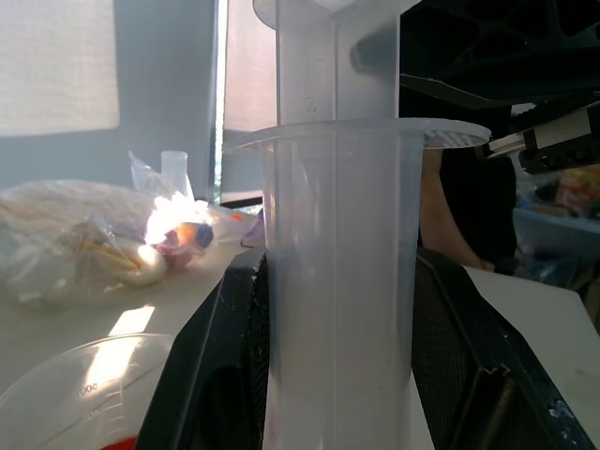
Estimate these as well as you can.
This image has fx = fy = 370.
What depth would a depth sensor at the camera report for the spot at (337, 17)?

Estimated at 2.9 in.

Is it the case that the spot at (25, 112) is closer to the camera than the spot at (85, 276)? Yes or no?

no

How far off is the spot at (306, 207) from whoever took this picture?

3.1 in, roughly.

